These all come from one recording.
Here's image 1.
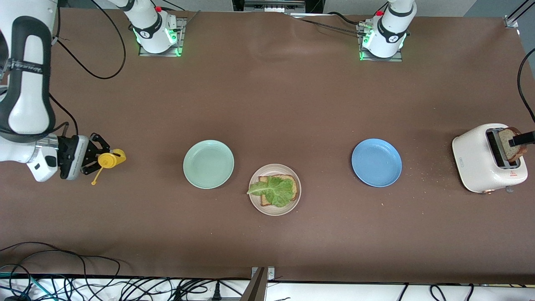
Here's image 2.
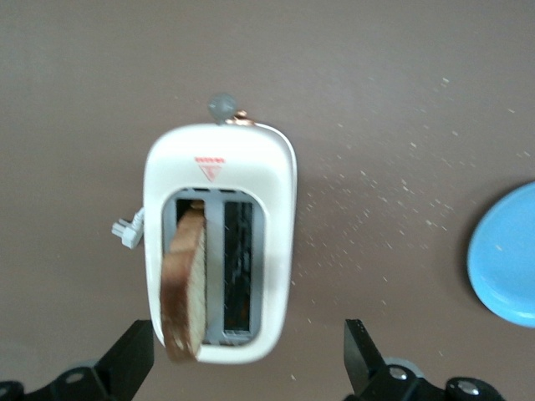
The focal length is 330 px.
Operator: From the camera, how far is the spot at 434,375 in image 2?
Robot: Roughly 474 millimetres.
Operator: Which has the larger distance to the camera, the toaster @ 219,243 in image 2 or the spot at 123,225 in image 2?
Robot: The spot at 123,225 in image 2.
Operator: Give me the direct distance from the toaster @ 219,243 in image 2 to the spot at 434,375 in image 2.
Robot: Roughly 411 millimetres.
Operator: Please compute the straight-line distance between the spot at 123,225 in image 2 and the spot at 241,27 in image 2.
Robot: Roughly 296 millimetres.
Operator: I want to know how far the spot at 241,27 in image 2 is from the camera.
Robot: Roughly 383 millimetres.
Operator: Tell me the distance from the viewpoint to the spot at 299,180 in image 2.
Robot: Roughly 420 millimetres.
